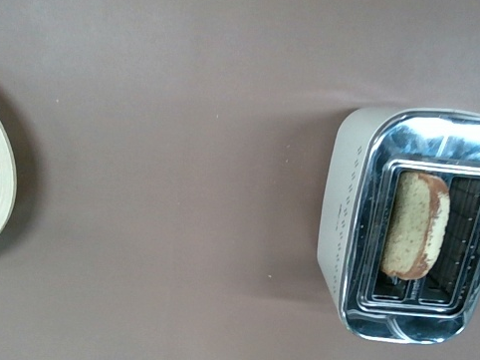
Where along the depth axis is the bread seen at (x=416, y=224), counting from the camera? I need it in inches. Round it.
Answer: Roughly 14 in.
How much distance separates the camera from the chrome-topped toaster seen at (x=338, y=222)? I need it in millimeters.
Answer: I'd estimate 452 mm.
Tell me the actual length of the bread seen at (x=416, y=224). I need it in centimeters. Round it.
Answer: It's about 10 cm long.
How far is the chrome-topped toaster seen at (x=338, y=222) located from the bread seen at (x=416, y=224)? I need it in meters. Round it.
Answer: approx 0.11 m
